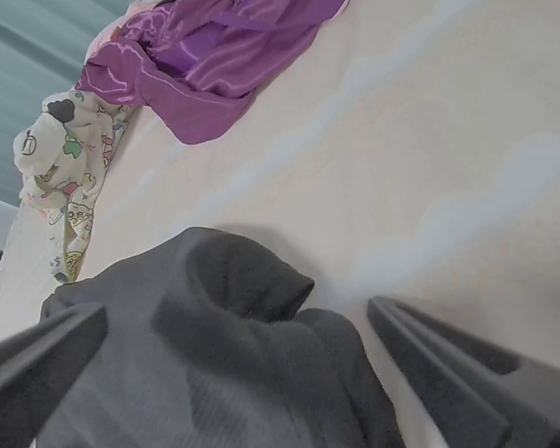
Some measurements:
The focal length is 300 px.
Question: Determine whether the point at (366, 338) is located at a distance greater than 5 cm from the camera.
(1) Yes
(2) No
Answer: 1

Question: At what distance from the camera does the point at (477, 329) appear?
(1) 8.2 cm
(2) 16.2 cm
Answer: 1

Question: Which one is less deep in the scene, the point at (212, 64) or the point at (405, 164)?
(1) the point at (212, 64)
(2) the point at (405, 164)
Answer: 2

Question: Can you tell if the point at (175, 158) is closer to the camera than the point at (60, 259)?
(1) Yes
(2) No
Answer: 1

